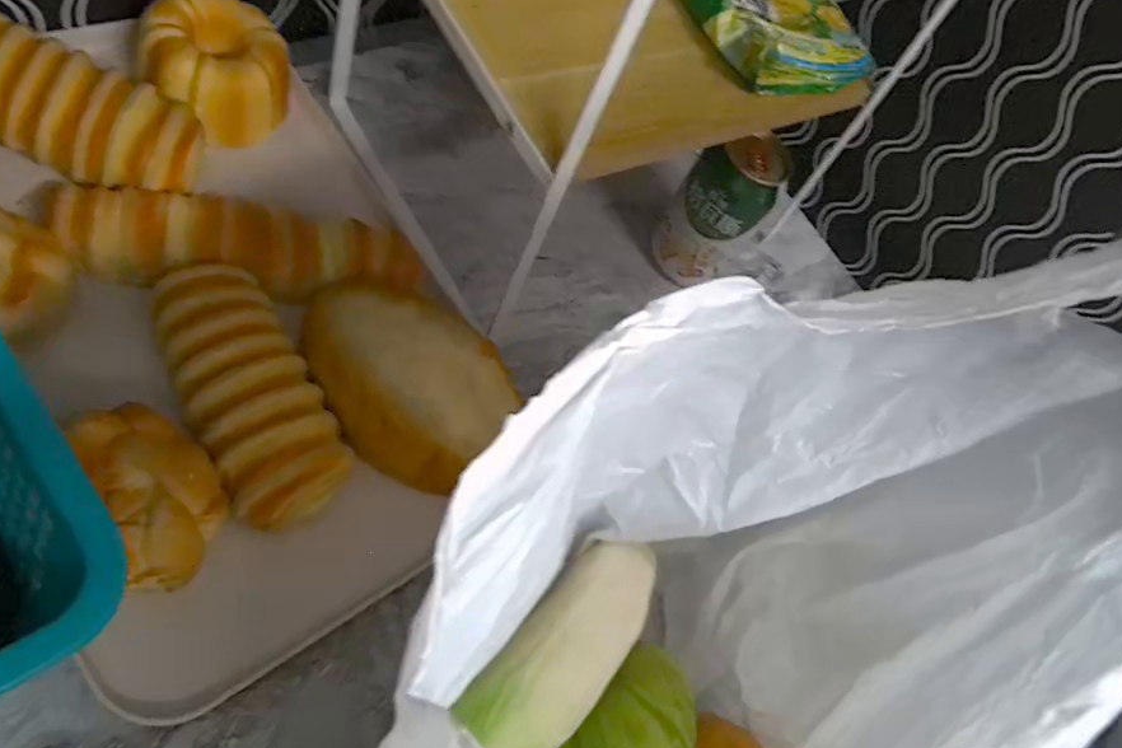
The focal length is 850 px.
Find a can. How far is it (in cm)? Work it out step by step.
Location: (725, 197)
Edge pixels: (680, 185), (763, 229)
Size in pixels = √((763 - 680)² + (229 - 185)²) = 94 px
True size ≈ 6.6 cm
Distance = focal length · true size / size in pixels = 850 · 6.6 / 94 = 59.7 cm
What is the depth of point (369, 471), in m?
0.49
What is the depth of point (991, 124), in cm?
68.3
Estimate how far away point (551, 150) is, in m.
0.44
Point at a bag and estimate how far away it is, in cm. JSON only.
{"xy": [1047, 552], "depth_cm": 25.1}
